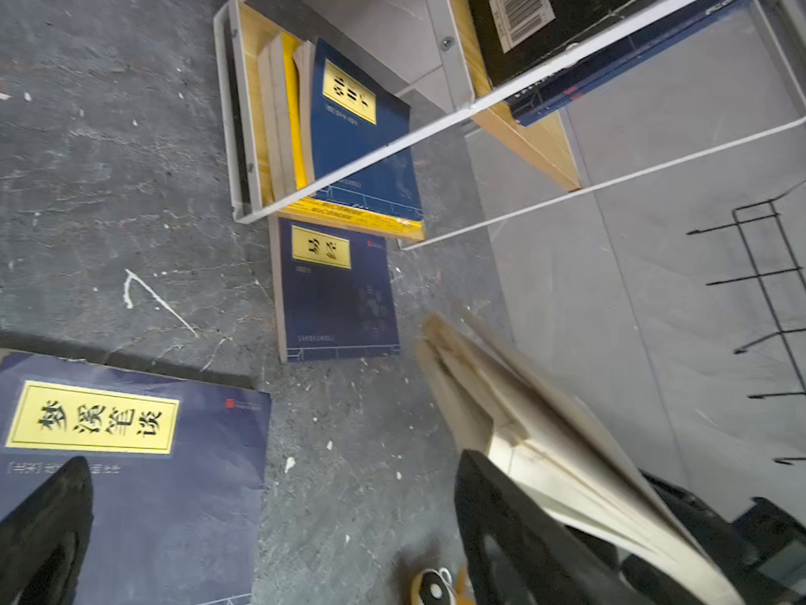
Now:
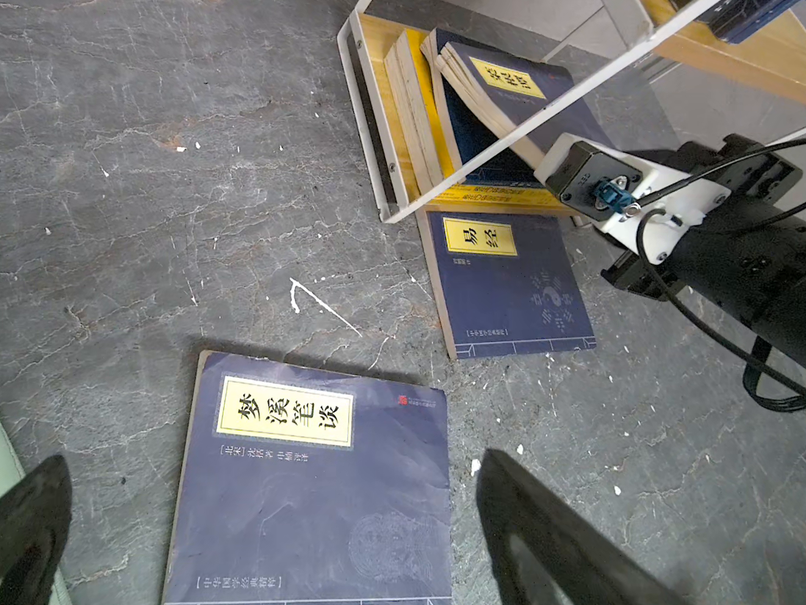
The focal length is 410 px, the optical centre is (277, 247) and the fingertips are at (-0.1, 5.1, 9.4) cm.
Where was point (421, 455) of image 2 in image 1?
[241, 457]
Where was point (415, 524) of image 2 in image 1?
[226, 527]
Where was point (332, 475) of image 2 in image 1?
[144, 486]
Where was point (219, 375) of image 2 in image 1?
[17, 379]
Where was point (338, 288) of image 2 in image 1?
[179, 285]
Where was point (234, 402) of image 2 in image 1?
[34, 410]
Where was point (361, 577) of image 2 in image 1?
[163, 590]
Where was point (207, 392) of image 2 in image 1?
out of view
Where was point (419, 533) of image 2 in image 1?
[228, 535]
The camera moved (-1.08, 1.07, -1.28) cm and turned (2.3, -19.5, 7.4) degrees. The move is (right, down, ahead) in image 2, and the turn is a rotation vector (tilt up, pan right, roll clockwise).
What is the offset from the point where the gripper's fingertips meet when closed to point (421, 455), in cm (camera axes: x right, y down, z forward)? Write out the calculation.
In image 1: (241, 457)
Lens distortion: small
Without the rotation = (241, 457) rotated by (-2.3, 19.5, -7.4) degrees = (414, 481)
Disparity in y = 481 − 455 = 26 px
Pixels from centre = 481 − 247 = 234 px
Depth = (focal length × move down − pixels from centre × move ahead) / disparity = (410 × 1.07 − 234 × (-1.28)) / 26 = (438.7 − (-299.52)) / 26 = 738.22 / 26 = 28.4 cm
Right of the camera ≈ 10.0 cm
Down from the camera ≈ 13.4 cm
Offset = (right, down, depth) − fingertips = (10.0, 13.4, 28.4) − (-0.1, 5.1, 9.4) = (10.1, 8.3, 19.0) cm
Between the fingers? no
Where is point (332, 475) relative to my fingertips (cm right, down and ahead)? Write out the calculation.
In image 1: (144, 486)
Lens distortion: small
Without the rotation = (144, 486) rotated by (-2.3, 19.5, -7.4) degrees = (318, 505)
Disparity in y = 505 − 475 = 30 px
Pixels from centre = 505 − 247 = 258 px
Depth = (focal length × move down − pixels from centre × move ahead) / disparity = (410 × 1.07 − 258 × (-1.28)) / 30 = (438.7 − (-330.24)) / 30 = 768.94 / 30 = 25.6 cm
Right of the camera ≈ 3.4 cm
Down from the camera ≈ 13.3 cm
Offset = (right, down, depth) − fingertips = (3.4, 13.3, 25.6) − (-0.1, 5.1, 9.4) = (3.5, 8.2, 16.2) cm
Between the fingers? no
